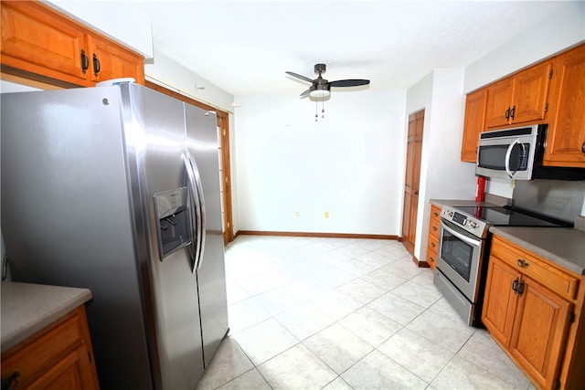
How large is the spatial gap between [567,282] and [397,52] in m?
2.22

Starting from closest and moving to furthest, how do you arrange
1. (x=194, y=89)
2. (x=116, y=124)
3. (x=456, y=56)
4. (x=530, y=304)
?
(x=116, y=124), (x=530, y=304), (x=456, y=56), (x=194, y=89)

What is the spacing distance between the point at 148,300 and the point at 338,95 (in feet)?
12.4

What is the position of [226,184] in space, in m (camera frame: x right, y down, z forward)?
(-1.09, -0.16, 4.12)

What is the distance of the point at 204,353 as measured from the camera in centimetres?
168

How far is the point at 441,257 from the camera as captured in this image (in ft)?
8.87

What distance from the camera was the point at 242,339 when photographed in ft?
6.78

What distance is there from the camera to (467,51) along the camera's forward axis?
2.41 meters

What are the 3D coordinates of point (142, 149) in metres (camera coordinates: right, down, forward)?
(-0.65, -0.20, 1.08)

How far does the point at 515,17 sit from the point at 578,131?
0.92 m

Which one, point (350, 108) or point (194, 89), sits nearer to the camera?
point (194, 89)

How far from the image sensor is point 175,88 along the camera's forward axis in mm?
2639

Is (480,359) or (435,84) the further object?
(435,84)

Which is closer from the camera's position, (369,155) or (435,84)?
(435,84)

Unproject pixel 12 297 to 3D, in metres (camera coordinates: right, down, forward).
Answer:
(-1.15, 0.42, 1.03)

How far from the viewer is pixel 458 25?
1.91 meters

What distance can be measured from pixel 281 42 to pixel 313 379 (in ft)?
8.73

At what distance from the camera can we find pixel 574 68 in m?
1.67

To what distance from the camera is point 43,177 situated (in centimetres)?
115

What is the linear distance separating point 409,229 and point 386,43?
263 centimetres

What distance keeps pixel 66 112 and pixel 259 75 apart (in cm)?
244

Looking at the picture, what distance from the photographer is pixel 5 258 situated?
1253mm

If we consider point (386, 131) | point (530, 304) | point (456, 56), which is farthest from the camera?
point (386, 131)
